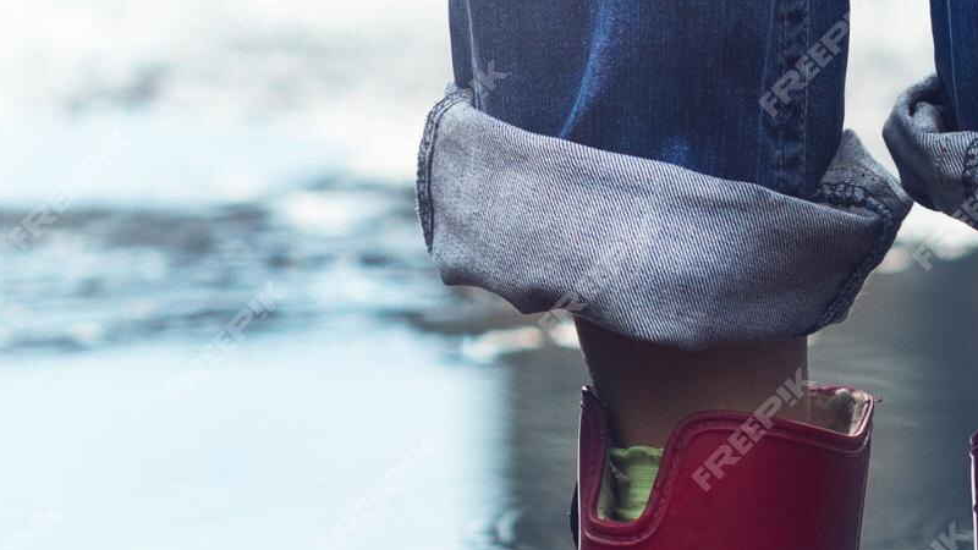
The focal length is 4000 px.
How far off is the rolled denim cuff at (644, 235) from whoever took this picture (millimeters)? Approximately 1260 mm.
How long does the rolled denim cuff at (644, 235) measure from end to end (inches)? Approximately 5.8 in.
